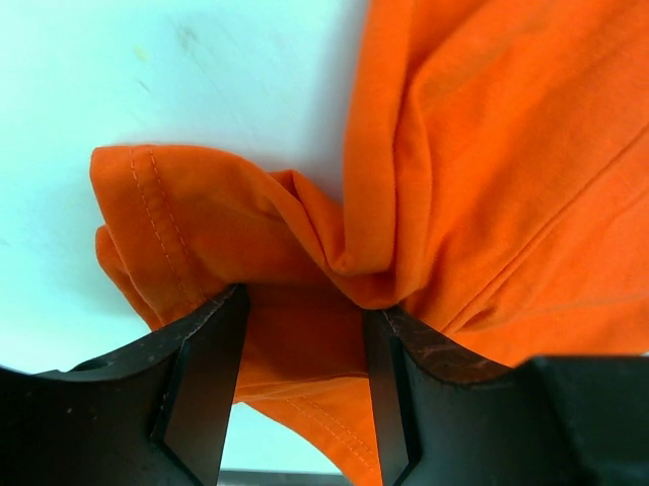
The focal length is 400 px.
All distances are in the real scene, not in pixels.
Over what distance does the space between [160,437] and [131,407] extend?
0.015 m

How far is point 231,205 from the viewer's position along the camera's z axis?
0.401 feet

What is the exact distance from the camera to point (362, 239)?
0.383ft

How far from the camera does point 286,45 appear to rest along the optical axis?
0.102 metres

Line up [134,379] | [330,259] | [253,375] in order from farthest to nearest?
[253,375], [330,259], [134,379]

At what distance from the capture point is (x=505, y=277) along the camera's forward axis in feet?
0.422

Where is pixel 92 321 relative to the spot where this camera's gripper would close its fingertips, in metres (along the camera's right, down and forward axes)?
(-0.080, 0.012, 0.001)

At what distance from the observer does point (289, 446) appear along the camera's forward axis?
0.625 feet

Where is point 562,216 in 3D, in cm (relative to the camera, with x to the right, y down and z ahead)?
(7.7, -1.0, 12.4)

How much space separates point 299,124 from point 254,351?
0.084 m

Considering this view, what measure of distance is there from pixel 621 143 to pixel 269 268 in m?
0.113

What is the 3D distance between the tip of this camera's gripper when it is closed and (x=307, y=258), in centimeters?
2.2

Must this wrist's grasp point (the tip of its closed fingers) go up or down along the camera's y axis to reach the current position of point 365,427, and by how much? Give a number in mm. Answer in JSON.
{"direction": "down", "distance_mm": 60}

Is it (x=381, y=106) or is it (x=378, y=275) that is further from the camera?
(x=378, y=275)

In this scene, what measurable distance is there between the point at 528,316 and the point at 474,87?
0.086m

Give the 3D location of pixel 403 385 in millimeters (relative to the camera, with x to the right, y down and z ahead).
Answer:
(16, 26, 75)

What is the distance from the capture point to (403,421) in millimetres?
74

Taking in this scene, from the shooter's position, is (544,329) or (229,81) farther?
(544,329)

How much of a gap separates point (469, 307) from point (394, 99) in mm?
73

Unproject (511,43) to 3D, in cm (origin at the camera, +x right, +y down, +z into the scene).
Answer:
(5.1, -5.3, 10.2)

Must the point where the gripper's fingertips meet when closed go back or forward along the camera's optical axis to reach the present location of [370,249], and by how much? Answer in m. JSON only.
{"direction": "back", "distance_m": 0.032}

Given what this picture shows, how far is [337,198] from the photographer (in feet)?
0.412

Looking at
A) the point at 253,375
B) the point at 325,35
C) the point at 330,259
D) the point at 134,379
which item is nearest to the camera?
the point at 134,379

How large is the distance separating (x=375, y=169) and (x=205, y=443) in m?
0.084

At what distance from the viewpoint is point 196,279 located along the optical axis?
132 mm

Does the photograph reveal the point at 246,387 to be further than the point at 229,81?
Yes

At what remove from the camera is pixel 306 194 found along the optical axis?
12.0 centimetres
